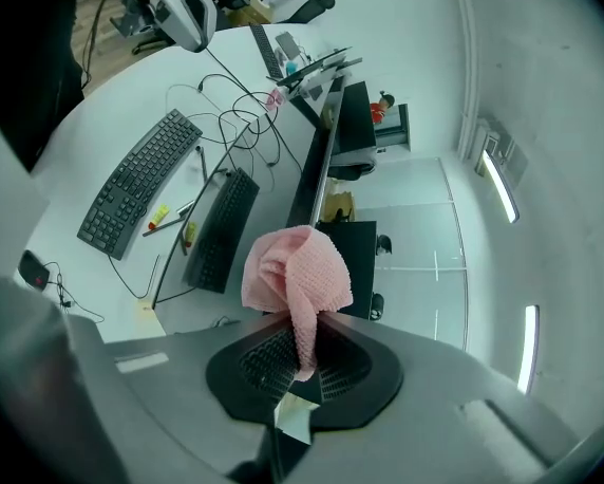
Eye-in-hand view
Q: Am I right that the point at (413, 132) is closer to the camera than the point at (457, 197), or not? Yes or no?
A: No
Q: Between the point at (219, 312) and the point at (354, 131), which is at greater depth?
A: point at (354, 131)
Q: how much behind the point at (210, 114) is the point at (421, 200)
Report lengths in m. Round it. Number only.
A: 1.9
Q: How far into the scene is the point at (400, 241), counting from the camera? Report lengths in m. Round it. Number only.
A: 2.3
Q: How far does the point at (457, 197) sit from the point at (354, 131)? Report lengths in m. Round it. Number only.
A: 2.6
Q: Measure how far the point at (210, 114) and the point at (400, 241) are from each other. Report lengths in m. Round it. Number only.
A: 2.7
